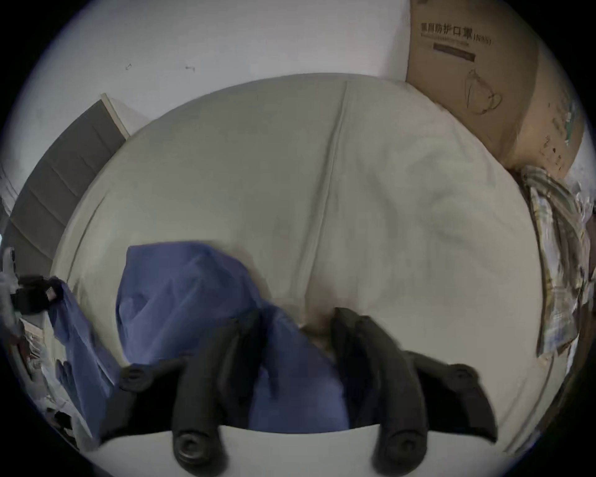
depth of pixel (426, 169):
159mm
measured depth of pixel (273, 305):
108mm
distance from camera to pixel (396, 205):
138mm
pixel (232, 211) depth (from camera):
151mm
pixel (313, 139) depth value:
196mm
depth to pixel (419, 235):
122mm
